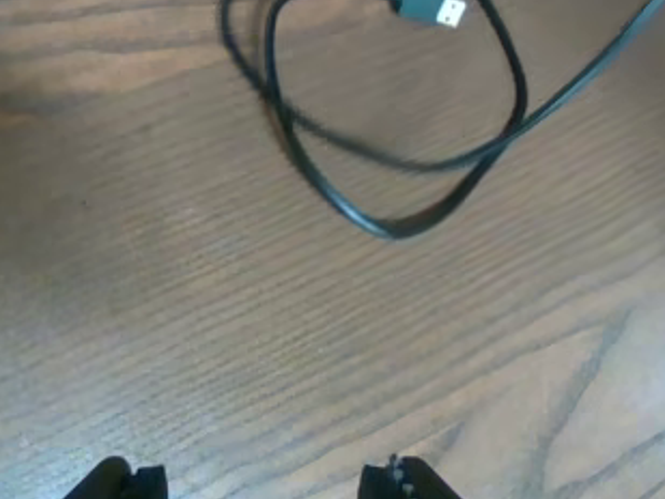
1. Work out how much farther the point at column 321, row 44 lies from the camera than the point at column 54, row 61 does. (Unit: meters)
0.06
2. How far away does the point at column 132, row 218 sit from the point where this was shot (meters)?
0.26
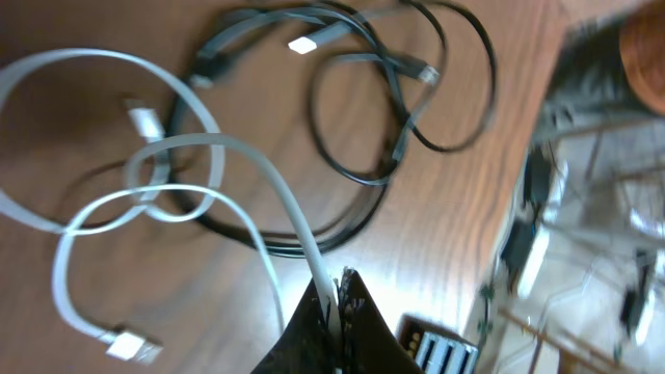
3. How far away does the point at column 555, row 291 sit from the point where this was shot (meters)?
1.54
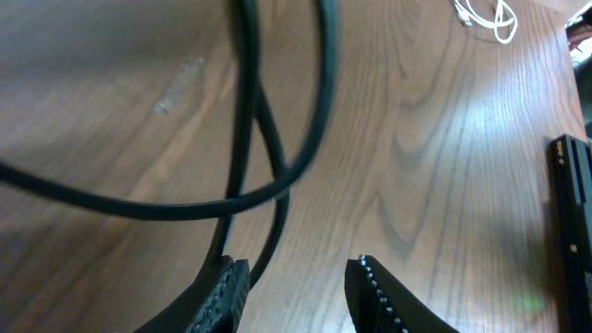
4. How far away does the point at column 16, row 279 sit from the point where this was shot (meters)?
0.20
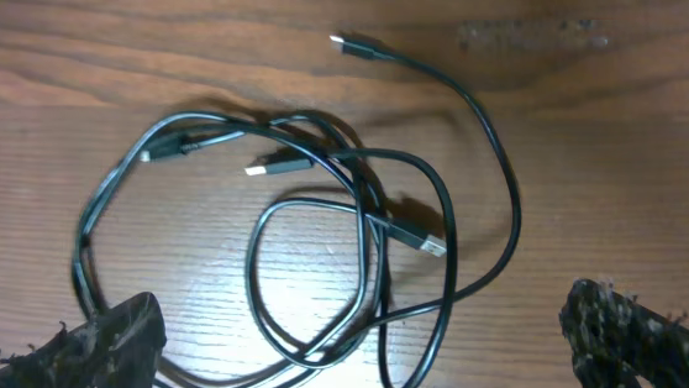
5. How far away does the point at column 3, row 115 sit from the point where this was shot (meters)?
0.25
